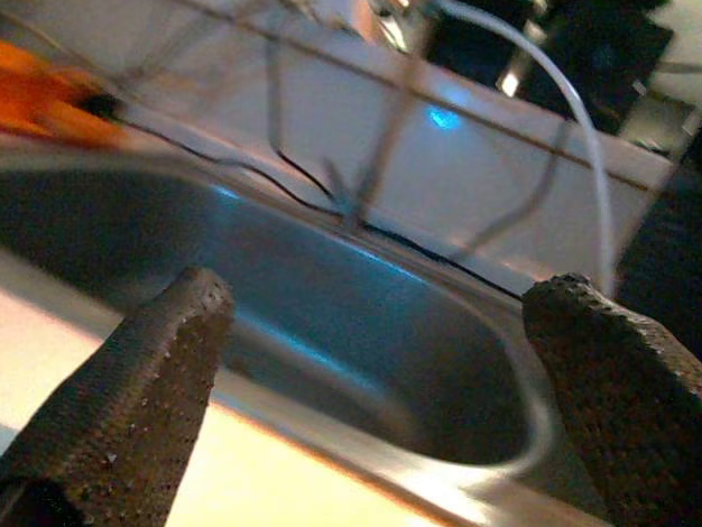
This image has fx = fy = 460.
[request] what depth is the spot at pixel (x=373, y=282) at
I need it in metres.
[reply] 0.561 m.
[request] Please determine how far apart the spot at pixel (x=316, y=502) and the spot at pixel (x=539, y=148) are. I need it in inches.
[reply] 20.7 in.
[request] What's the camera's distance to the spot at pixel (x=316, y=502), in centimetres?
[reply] 16.6 cm.
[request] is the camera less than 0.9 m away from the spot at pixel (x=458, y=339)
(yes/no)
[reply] Yes.
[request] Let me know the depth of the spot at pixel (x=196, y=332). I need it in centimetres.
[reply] 7.9 cm.
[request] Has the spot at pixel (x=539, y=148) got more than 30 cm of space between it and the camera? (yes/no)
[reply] Yes.
